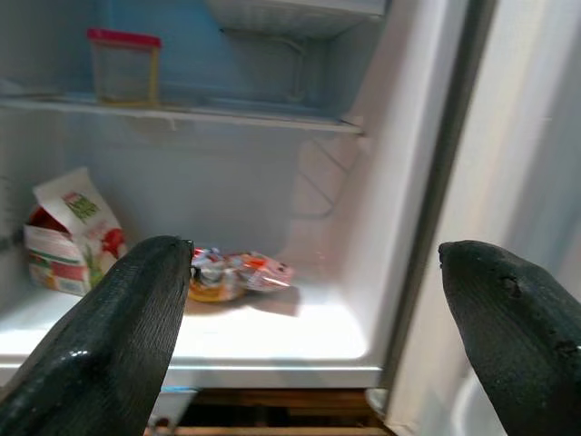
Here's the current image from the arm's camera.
How far back from the lens is point x=287, y=82? About 56.6 cm.
Compute the depth difference, point x=377, y=76 minus point x=545, y=143. Roughly 18.0 cm.
What is the distance between the camera and point x=4, y=100? Estimated at 32.9 cm.
Does point x=97, y=274 lie beyond 62 cm of the camera? Answer yes or no. No.
Give me the depth of point x=74, y=224. That's 35.1 cm.
